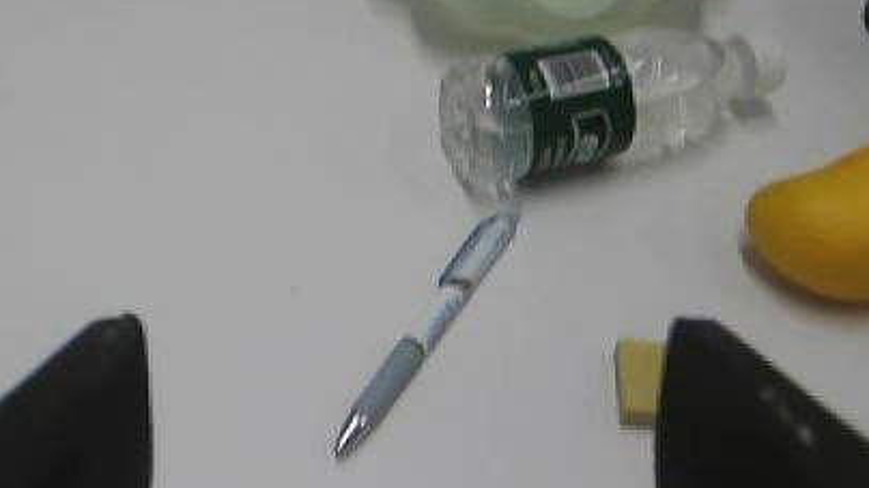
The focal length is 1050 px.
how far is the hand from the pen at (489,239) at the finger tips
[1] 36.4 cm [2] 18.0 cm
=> 1
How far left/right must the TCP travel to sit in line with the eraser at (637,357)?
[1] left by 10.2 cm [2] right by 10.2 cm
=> 2
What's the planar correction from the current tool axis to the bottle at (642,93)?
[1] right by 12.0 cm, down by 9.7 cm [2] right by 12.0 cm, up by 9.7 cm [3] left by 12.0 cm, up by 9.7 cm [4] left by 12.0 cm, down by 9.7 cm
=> 1
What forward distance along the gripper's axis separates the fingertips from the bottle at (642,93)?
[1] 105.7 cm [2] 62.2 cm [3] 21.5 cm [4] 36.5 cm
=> 4
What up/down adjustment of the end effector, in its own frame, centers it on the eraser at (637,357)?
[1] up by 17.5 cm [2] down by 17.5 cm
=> 2
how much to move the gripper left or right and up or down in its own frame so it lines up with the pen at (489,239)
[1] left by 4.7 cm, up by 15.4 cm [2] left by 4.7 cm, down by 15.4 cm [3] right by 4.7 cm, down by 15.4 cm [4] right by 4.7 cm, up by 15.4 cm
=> 3
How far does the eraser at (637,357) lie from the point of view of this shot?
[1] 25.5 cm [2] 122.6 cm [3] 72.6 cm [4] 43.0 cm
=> 4
